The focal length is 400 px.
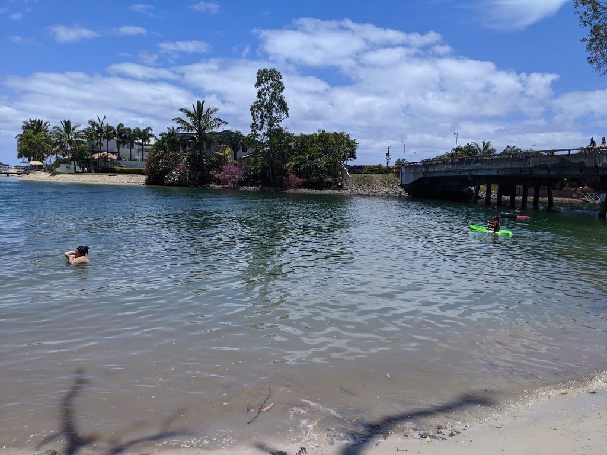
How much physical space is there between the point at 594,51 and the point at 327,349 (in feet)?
45.8

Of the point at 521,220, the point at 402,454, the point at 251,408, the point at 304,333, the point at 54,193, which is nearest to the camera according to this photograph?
the point at 402,454

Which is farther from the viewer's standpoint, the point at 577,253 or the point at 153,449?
the point at 577,253

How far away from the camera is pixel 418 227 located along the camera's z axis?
93.3 feet

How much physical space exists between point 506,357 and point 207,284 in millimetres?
8003

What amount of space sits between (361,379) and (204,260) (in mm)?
9980

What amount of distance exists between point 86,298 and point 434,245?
53.0 ft

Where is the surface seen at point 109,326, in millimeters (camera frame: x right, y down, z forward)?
(-4105, 2100, 8430)

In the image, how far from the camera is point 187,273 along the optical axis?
1316 centimetres

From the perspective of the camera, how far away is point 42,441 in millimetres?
4723

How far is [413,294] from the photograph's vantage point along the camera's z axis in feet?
37.7

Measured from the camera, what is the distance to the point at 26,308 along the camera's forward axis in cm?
941

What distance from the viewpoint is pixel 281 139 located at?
73500 millimetres

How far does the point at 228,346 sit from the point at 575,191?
81103 mm

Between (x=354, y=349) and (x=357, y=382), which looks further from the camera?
(x=354, y=349)

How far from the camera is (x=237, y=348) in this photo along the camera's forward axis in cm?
757

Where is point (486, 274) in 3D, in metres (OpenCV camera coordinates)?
(6.69, 1.70, 14.59)

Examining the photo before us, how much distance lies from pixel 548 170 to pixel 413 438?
44.1 meters

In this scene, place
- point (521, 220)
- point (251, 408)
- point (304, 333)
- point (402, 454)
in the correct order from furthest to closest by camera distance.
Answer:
point (521, 220) > point (304, 333) > point (251, 408) > point (402, 454)

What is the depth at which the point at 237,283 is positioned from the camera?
12.1 metres

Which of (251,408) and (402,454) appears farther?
(251,408)

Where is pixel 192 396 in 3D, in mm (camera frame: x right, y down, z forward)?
(-1631, 2475, 5852)

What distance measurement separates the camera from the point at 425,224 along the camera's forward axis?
30500 mm
